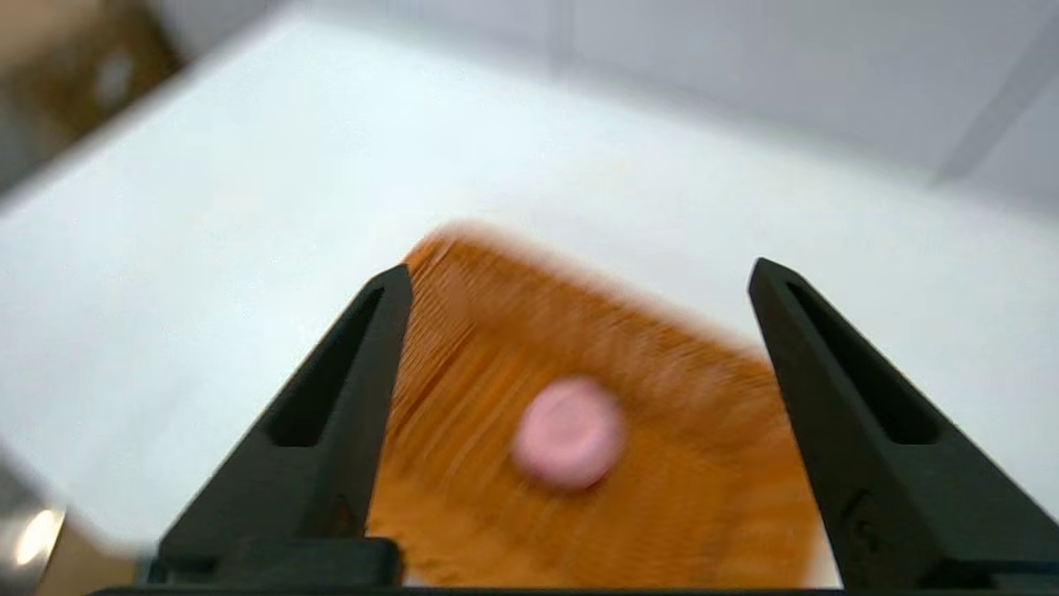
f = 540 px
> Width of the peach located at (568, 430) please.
0.063 m
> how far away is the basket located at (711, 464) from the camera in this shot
0.341 m
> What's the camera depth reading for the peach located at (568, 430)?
0.314 m
